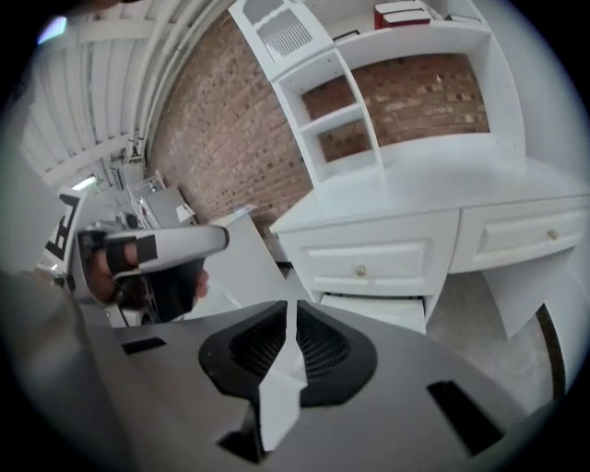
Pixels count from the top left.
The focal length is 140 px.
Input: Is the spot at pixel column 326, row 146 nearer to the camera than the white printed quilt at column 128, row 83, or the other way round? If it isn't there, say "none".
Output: none
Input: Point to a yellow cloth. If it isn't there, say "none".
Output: none
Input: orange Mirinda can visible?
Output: no
